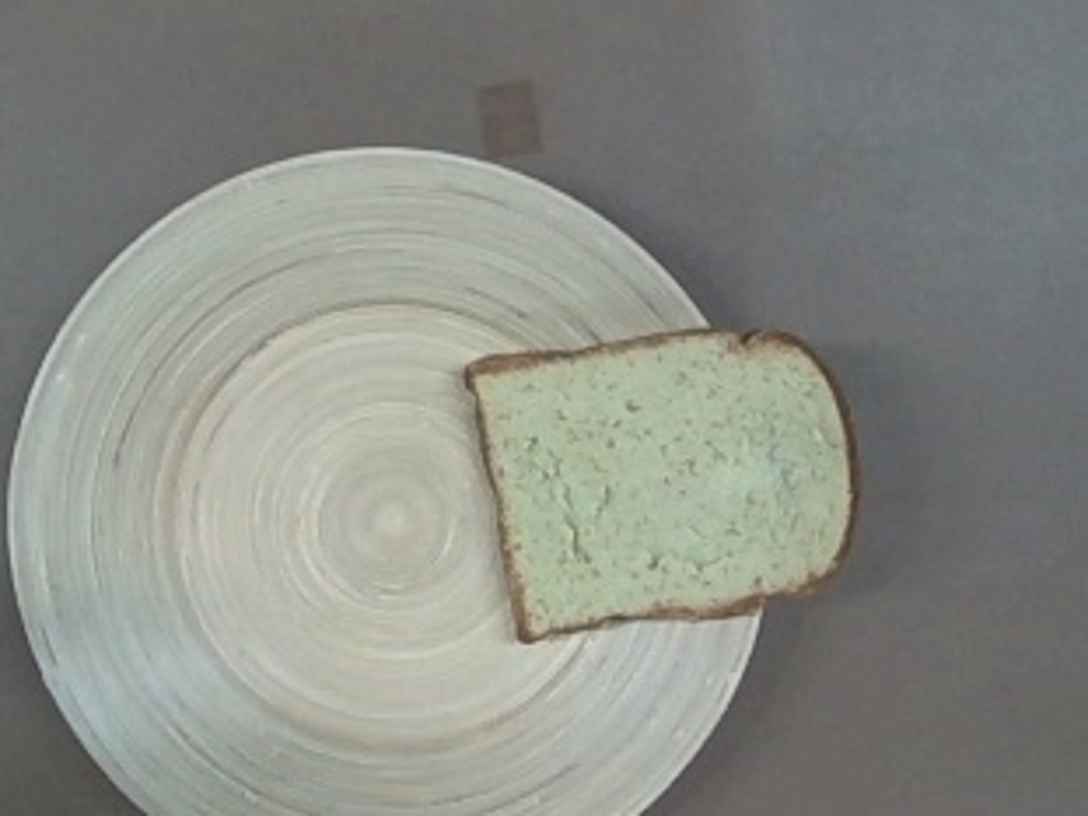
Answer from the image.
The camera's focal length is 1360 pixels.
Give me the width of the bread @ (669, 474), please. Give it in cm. 14 centimetres or so.
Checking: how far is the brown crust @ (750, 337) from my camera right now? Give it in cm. I'd estimate 50 centimetres.
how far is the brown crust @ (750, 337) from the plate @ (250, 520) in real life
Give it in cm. Best guess: 22 centimetres.
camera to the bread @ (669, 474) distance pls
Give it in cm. About 52 centimetres.
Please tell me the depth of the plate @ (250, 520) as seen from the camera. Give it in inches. It's about 22 inches away.
